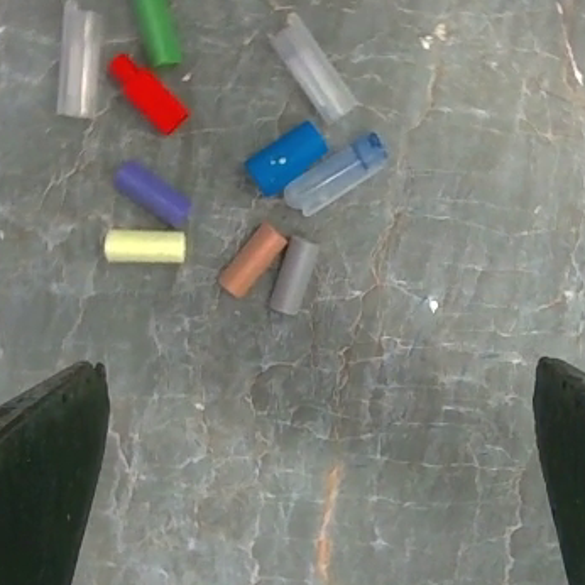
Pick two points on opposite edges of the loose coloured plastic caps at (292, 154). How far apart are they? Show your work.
Physical size ≈ 3.2 cm
Edge pixels: (254, 184), (321, 132)
Apparent size = √((321 − 254)² + (184 − 132)²) = 85 px
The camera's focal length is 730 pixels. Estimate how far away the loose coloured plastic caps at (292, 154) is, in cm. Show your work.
Distance = focal length × physical size ÷ apparent size = 730 × 3.2 ÷ 85 = 27.5 cm
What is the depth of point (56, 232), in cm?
29.3
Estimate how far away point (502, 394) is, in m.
0.32
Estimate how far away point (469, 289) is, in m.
0.31
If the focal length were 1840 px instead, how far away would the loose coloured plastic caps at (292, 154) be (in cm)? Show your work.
Distance = focal length × physical size ÷ apparent size = 1840 × 3.2 ÷ 85 = 69.3 cm
